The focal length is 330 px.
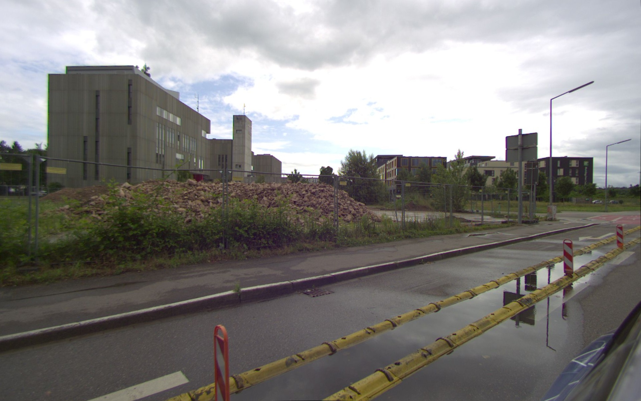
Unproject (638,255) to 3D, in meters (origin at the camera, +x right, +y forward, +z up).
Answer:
(8.97, 9.24, -1.56)

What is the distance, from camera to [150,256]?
6.79 meters

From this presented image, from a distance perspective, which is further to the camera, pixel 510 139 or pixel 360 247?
pixel 510 139

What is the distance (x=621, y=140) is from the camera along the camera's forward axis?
41669mm

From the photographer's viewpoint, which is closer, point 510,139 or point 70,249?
point 70,249

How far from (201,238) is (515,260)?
7838mm

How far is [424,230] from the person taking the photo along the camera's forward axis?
41.6ft

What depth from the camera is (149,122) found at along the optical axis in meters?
68.0

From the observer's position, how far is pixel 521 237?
12483 mm

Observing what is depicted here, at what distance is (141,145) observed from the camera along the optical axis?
65.2 meters

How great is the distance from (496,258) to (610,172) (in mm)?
47450

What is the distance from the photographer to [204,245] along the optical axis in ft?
25.1

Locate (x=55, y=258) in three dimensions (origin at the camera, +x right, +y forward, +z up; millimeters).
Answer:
(-4666, 5930, -1065)

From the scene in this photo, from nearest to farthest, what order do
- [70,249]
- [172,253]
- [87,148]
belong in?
[70,249] < [172,253] < [87,148]

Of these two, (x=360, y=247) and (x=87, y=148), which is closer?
(x=360, y=247)

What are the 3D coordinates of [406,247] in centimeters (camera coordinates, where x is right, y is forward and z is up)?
(260, 956, -142)

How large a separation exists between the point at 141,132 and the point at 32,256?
6779 cm

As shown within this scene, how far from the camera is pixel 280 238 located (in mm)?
8829

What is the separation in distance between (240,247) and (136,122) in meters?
66.2

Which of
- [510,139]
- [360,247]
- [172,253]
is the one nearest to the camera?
[172,253]

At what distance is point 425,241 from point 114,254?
8.75 metres

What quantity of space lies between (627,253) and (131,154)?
70.5m

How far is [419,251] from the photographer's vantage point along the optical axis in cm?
905
